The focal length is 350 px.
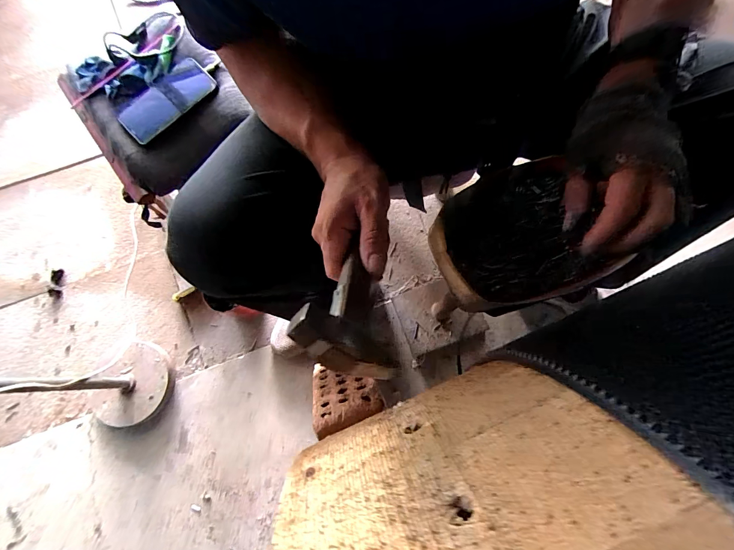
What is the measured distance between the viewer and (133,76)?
594mm

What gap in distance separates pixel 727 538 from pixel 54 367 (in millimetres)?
1065

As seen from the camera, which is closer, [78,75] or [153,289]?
[78,75]

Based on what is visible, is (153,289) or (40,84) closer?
(153,289)

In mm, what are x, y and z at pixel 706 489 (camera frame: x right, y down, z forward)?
(163, 103, 169)

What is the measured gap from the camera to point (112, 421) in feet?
2.351

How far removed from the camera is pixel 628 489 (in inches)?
7.10

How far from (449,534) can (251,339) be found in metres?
0.669

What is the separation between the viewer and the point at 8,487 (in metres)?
0.713

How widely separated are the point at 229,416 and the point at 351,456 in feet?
1.817

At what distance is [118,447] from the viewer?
28.81 inches

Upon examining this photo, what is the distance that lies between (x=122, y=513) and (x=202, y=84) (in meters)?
0.834

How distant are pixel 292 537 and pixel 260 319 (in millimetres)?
611

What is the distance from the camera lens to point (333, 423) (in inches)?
20.11

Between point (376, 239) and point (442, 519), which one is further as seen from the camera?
point (376, 239)

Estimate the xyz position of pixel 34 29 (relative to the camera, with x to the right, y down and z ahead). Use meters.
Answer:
(-0.960, -0.710, 1.014)

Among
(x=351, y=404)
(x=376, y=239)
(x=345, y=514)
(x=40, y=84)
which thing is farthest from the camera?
(x=40, y=84)

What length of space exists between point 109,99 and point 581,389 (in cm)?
76.7

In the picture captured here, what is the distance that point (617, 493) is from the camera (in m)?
0.181

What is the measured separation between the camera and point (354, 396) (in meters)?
0.535

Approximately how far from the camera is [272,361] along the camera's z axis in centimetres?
76.6

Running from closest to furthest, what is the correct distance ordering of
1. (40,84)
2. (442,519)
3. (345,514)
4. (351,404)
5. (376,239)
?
(442,519) < (345,514) < (376,239) < (351,404) < (40,84)

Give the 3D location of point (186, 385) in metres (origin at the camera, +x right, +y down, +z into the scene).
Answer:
(-0.390, 0.240, 0.759)
